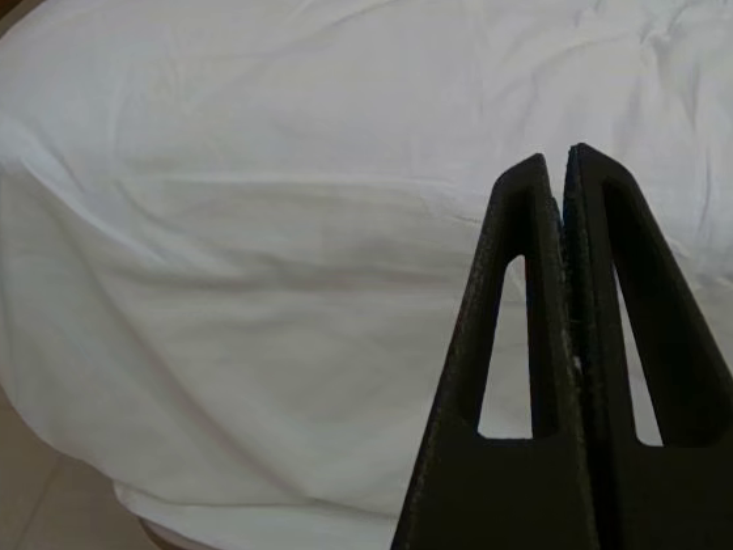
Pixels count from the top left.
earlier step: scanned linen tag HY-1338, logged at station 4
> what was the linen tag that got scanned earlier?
the linen tag scanned earlier was HY-1338.
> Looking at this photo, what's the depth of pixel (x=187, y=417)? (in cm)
49.3 cm
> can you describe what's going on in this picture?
a black two-fingered gripper is reaching in from the lower right over a wrinkled white cloth that covers most of the view. the gripper's fingers are close together and nothing is clearly being held. a bit of tiled floor shows at the lower left.
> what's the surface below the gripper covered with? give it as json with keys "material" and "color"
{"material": "fabric", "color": "white"}
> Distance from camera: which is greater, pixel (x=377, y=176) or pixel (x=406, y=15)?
Pixel (x=406, y=15)
